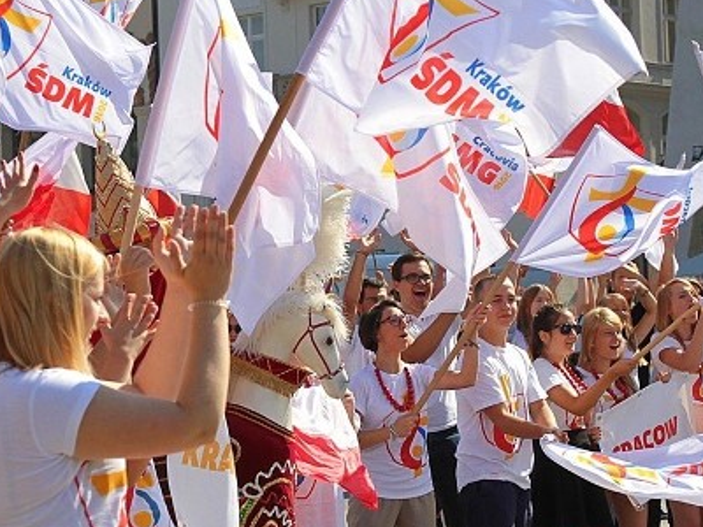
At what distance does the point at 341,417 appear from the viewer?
353 inches

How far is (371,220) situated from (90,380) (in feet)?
23.6

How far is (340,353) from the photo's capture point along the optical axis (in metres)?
8.41

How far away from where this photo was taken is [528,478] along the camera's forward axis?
32.5 ft

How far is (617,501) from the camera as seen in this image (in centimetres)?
1079

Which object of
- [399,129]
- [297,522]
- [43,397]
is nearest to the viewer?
[43,397]

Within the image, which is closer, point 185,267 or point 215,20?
point 185,267

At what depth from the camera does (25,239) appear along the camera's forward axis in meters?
4.50

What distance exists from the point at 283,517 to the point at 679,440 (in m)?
3.14

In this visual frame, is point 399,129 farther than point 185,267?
Yes

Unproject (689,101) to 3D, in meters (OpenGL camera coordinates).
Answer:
(5.93, 2.85, -35.51)

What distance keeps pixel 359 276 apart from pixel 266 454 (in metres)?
4.26

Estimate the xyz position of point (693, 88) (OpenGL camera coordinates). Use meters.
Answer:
(5.99, 3.06, -35.48)

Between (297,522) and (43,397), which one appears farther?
(297,522)

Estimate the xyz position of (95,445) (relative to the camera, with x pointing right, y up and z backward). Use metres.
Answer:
(-0.55, -0.39, -4.34)

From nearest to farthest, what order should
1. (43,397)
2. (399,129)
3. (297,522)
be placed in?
(43,397) < (399,129) < (297,522)

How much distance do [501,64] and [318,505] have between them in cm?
262

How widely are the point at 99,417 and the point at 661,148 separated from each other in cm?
4550

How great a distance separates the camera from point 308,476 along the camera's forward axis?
29.5 feet

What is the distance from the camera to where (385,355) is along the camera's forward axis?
32.4 ft

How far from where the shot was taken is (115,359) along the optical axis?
513cm

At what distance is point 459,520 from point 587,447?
93cm

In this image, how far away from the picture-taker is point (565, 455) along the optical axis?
31.4 ft
